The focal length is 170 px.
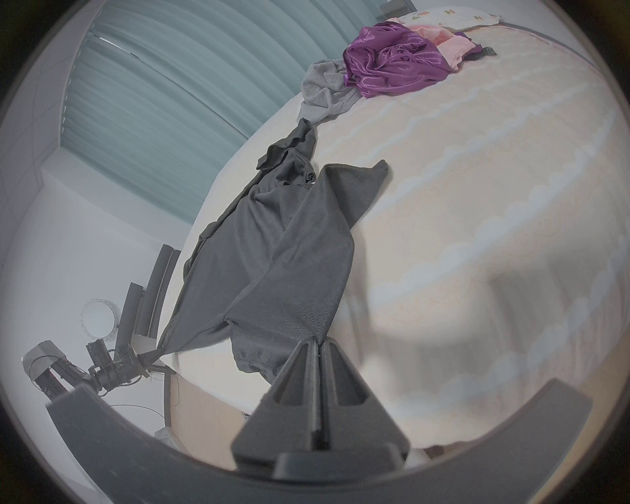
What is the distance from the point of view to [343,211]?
5.92 inches

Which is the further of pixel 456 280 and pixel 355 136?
pixel 355 136

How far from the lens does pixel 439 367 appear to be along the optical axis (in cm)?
7.4

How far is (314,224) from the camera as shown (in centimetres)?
14.6

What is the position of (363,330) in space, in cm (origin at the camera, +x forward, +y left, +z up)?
(11.4, -3.5, -5.6)

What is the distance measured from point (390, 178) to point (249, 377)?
25.5 cm

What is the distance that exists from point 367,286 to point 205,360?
29.1 centimetres

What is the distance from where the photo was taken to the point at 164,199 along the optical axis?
1835 mm

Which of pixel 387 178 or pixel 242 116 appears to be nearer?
pixel 387 178

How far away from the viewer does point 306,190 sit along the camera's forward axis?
0.195 metres

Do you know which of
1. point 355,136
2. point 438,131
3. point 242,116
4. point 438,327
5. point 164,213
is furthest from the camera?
point 164,213

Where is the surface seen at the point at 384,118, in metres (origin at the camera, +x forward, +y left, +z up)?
(0.195, -0.099, 0.192)

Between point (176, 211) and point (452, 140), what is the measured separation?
9.770 feet

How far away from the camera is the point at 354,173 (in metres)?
0.147

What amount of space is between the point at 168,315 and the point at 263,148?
2.466ft

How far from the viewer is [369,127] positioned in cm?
20.6

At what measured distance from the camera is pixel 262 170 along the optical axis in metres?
0.357

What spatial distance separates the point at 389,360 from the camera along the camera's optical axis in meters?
0.094

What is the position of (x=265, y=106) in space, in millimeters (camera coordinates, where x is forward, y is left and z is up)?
(1149, 424, 1240)

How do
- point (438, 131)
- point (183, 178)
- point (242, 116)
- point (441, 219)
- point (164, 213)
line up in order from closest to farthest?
point (441, 219)
point (438, 131)
point (242, 116)
point (183, 178)
point (164, 213)

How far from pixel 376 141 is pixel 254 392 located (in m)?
0.324

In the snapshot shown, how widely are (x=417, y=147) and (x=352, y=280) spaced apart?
5.97 inches
